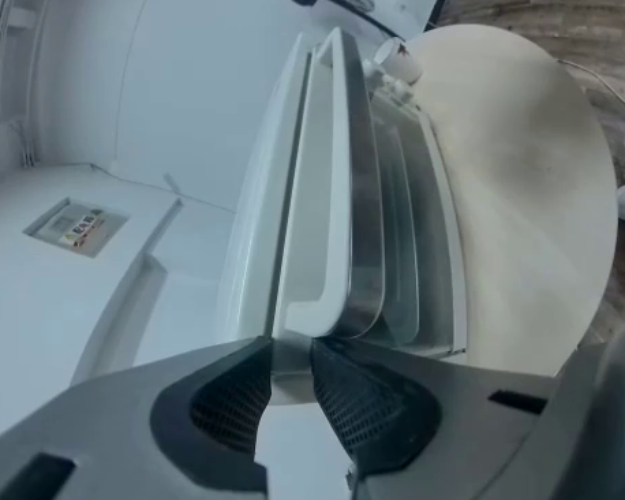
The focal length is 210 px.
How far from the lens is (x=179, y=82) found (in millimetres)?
974

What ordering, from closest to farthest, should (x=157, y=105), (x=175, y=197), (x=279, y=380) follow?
1. (x=279, y=380)
2. (x=157, y=105)
3. (x=175, y=197)

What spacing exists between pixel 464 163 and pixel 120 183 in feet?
6.632

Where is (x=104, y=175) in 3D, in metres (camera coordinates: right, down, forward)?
(-1.712, -0.598, 1.141)

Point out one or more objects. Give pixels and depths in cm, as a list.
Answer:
- door handle (322, 185): 13.4 cm

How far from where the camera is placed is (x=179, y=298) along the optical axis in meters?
0.987

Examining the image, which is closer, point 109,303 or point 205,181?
point 109,303

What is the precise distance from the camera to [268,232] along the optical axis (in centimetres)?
12.2

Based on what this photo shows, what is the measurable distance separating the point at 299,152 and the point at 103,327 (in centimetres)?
105.1

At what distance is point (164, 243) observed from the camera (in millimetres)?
1080

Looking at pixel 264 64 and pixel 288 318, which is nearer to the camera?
pixel 288 318

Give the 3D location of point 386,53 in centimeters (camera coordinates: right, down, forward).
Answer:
(16.9, -39.9, 31.6)

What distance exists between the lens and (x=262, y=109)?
4.088 ft

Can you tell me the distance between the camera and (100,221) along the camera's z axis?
0.894m

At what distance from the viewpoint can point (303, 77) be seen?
6.24 inches

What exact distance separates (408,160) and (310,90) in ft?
0.541

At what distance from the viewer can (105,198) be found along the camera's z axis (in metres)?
1.012

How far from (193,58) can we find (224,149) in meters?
0.701
